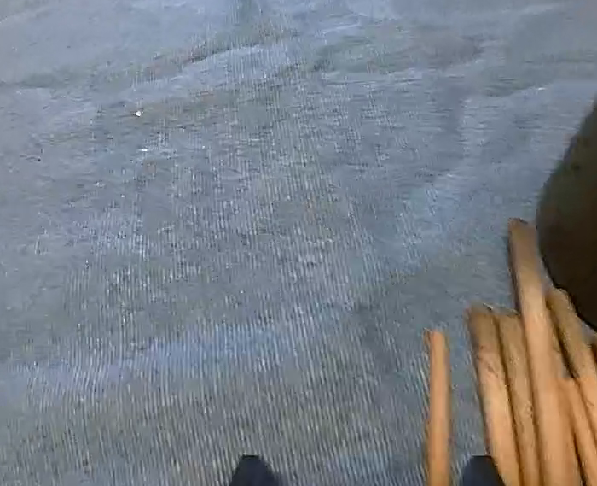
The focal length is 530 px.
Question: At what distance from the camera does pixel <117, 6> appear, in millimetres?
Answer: 240 mm.

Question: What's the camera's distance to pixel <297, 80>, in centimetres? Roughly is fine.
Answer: 20 cm.

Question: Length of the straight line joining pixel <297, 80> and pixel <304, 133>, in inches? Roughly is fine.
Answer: 1 in.

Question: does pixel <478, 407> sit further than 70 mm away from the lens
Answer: Yes.

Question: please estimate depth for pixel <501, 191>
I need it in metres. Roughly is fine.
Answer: 0.17 m.

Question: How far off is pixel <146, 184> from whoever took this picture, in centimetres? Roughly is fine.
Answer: 18 cm.

